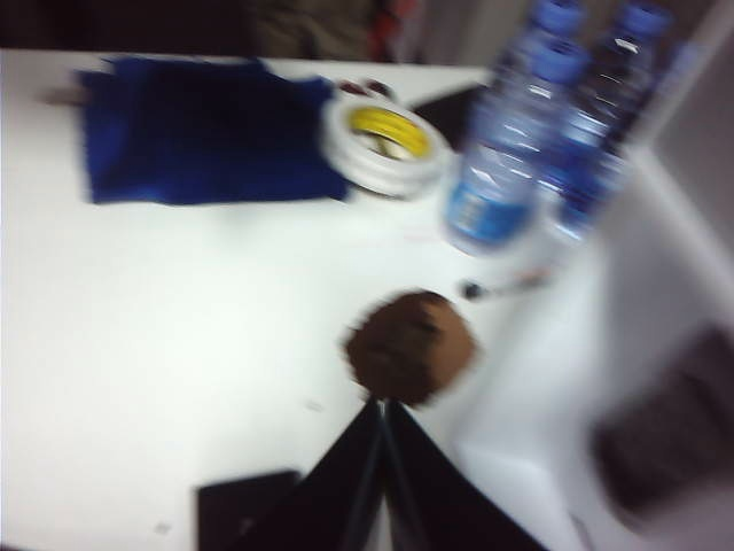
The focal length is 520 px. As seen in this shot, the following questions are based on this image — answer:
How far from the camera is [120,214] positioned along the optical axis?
1.312ft

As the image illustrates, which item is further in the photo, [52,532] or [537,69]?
[537,69]

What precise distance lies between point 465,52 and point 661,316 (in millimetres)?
1233

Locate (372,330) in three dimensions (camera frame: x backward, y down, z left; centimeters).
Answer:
(-35.4, 3.8, 0.1)

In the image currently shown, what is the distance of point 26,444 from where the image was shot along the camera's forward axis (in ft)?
0.896

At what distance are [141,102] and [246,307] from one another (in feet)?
0.852

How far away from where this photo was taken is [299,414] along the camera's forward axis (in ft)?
1.000

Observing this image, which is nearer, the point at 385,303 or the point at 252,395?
the point at 252,395

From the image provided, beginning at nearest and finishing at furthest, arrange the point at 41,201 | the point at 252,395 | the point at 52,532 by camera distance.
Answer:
the point at 52,532 → the point at 252,395 → the point at 41,201

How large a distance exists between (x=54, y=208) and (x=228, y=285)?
0.507ft

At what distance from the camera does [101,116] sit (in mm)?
474

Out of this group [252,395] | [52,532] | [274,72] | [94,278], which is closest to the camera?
[52,532]

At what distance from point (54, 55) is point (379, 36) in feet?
3.376

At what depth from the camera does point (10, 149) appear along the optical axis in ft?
1.432

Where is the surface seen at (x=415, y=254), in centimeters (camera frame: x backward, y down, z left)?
(-41.3, -1.6, -3.4)

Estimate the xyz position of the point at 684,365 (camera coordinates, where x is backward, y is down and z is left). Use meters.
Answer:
(-0.186, 0.032, -0.110)

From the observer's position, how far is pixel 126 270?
0.363 meters

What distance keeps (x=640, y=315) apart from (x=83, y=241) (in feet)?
1.179

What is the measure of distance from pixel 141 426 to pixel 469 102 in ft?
1.478

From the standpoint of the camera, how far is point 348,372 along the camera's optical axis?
32.8cm

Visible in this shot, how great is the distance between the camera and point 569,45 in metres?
0.336

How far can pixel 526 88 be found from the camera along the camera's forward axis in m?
0.331

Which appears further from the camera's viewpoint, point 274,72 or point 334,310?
point 274,72
